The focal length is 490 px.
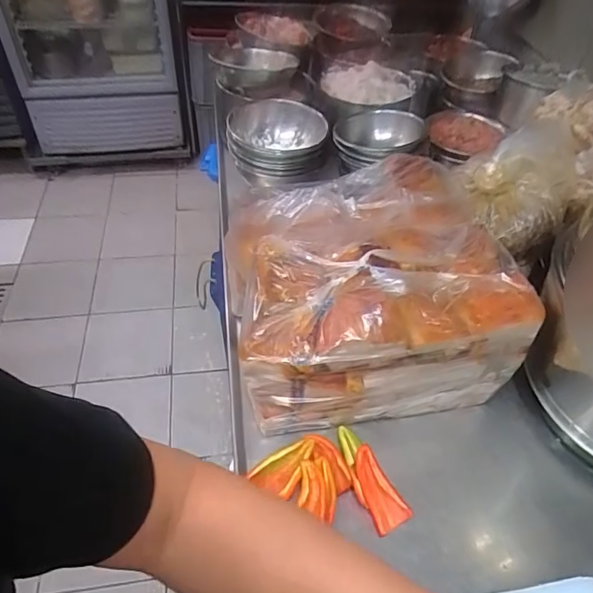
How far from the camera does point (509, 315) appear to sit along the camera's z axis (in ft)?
1.667

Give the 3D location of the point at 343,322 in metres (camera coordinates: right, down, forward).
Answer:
(0.047, 0.026, 0.492)

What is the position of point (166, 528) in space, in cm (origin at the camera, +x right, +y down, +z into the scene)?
(-8.7, 15.5, 32.7)

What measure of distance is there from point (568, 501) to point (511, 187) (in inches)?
16.25

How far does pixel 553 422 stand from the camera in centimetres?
61.5

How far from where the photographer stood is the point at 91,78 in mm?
2262

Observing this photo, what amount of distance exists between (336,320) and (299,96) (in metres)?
0.694

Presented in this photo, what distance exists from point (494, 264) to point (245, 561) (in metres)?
0.422

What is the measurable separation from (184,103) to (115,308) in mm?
1427

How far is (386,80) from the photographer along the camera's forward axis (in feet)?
3.383

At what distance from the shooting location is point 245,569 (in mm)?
329

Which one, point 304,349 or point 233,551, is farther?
point 304,349

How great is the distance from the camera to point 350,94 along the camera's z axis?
1.000 metres

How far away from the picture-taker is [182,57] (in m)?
2.474

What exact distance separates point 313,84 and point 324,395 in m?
0.737

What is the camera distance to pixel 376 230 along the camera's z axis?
548mm

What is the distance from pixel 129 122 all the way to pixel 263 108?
1.832 m

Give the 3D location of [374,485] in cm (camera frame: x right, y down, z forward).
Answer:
(8.4, 20.4, 53.0)

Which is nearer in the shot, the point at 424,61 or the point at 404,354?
the point at 404,354

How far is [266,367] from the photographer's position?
0.494m

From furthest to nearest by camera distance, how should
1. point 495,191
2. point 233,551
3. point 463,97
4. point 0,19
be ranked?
1. point 0,19
2. point 463,97
3. point 495,191
4. point 233,551

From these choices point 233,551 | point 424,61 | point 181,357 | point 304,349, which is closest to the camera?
point 233,551

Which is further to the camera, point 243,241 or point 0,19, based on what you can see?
point 0,19
